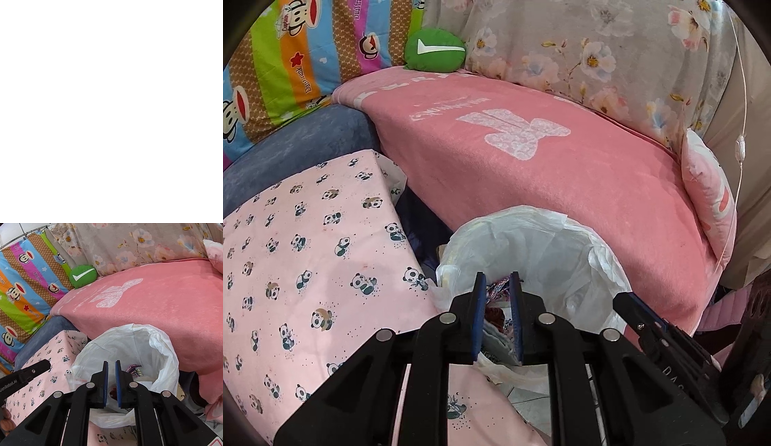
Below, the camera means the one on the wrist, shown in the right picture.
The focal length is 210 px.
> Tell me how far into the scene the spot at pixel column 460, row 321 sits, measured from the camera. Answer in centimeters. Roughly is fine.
8 cm
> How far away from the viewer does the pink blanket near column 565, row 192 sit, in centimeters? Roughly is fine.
34 cm
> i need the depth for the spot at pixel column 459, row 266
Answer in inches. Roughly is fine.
10 in
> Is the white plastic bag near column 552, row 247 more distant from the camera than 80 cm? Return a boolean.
False
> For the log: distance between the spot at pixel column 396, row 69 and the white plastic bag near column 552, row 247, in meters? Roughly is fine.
1.16 m
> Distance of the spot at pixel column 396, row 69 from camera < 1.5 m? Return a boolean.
True
